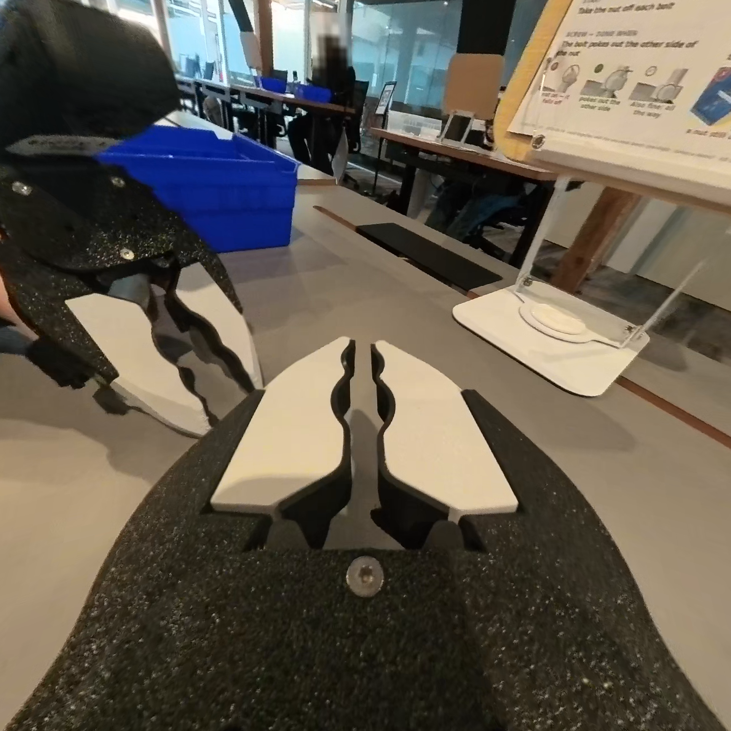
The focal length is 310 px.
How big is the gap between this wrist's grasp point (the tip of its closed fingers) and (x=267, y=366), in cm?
13.0

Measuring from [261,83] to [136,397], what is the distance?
4064 mm

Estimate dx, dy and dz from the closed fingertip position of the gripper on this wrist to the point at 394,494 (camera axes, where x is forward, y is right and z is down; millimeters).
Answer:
(-73, 7, 39)

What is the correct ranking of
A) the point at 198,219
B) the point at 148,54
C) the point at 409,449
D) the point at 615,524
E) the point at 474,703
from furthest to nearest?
the point at 198,219, the point at 615,524, the point at 148,54, the point at 409,449, the point at 474,703

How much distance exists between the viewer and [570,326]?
1.163ft

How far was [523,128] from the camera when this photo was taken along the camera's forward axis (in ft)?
1.047

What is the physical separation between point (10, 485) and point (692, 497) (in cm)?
40.7

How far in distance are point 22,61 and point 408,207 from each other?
265.9cm

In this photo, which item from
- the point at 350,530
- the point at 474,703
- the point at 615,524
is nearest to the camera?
the point at 474,703

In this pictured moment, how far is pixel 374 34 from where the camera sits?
4.239 meters

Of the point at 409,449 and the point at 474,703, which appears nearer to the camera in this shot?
the point at 474,703

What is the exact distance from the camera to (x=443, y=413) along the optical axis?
3.38 inches

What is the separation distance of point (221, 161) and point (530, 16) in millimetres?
4631

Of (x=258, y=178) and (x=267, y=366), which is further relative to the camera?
(x=258, y=178)

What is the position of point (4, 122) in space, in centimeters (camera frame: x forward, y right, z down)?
(11.1, -13.1, -8.8)

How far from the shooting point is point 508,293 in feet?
1.357

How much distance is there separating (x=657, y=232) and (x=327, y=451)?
385.3cm

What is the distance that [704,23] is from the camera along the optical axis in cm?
22.9

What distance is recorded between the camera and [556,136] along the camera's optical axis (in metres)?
0.297

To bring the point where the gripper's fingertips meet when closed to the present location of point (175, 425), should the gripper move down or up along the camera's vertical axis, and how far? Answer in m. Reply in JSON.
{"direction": "down", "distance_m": 0.043}

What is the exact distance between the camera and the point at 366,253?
1.509 ft

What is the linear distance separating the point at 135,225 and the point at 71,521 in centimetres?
15.1

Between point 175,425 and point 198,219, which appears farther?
point 198,219

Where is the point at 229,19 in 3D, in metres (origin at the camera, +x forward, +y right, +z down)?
(4.435, -1.963, -5.002)

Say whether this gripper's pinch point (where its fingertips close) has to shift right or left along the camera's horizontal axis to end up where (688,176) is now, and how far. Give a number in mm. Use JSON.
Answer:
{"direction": "right", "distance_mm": 244}

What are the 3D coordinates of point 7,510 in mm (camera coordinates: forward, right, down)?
(145, -169, 69)

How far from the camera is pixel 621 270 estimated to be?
2.963m
